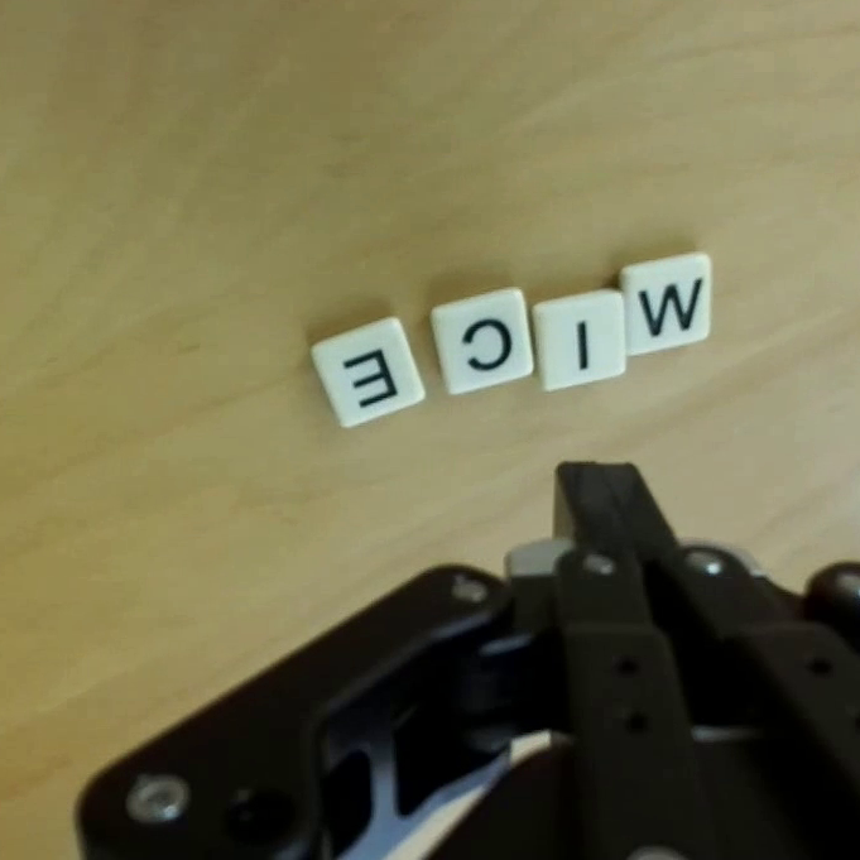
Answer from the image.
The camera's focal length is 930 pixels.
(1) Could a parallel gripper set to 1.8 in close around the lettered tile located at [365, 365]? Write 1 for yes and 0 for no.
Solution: 1
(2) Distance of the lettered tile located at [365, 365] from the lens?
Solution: 0.182 m
